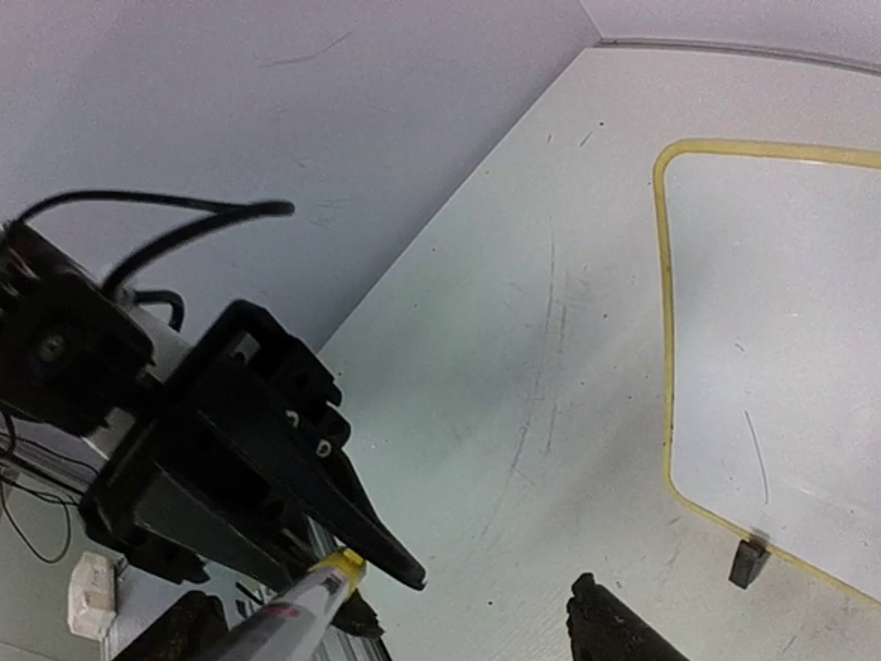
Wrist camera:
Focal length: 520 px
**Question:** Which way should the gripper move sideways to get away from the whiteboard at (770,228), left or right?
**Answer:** left

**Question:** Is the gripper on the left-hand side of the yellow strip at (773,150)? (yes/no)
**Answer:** yes

